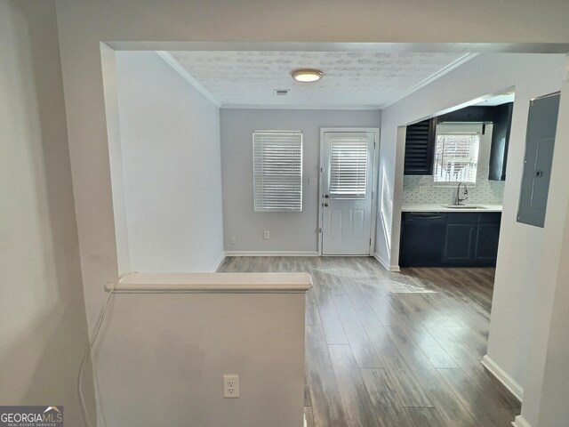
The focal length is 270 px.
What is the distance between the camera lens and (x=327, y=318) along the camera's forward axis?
2.71 metres

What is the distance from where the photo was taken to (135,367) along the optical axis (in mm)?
1385

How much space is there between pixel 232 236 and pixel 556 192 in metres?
4.02

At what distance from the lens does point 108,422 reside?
4.67 feet

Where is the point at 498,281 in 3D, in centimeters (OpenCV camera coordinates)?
(159, 51, 200)

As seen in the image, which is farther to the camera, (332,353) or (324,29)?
(332,353)

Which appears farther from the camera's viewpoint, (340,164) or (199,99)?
(340,164)

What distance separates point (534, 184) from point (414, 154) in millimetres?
2600

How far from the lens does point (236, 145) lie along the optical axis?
4410 millimetres

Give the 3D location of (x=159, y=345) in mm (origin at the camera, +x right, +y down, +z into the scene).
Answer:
(-630, 666, 1360)

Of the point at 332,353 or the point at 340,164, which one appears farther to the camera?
the point at 340,164

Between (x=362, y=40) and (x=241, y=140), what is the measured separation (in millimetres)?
3431

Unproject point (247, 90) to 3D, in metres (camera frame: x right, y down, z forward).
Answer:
(-0.47, -1.56, 3.41)

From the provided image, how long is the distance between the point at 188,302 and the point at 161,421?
0.69 metres

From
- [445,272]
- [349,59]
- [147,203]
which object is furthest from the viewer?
[445,272]

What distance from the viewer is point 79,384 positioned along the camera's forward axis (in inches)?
52.0

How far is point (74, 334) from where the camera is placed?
50.8 inches

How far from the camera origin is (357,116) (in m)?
4.39

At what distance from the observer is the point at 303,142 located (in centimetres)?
442

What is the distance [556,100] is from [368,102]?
2.80 m

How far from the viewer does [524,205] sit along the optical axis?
1742 mm

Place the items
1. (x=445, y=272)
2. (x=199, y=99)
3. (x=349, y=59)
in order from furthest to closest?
(x=445, y=272) > (x=199, y=99) > (x=349, y=59)

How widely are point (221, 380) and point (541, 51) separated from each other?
2.19m
